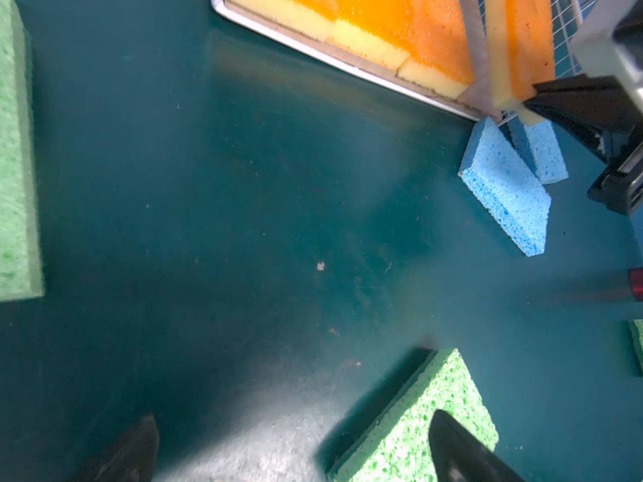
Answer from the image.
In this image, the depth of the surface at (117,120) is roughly 5 in.
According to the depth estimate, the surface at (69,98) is 5 in from the camera.
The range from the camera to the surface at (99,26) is 5 in.
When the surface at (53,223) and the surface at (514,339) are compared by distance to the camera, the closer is the surface at (53,223).
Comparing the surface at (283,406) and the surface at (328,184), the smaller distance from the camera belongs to the surface at (283,406).
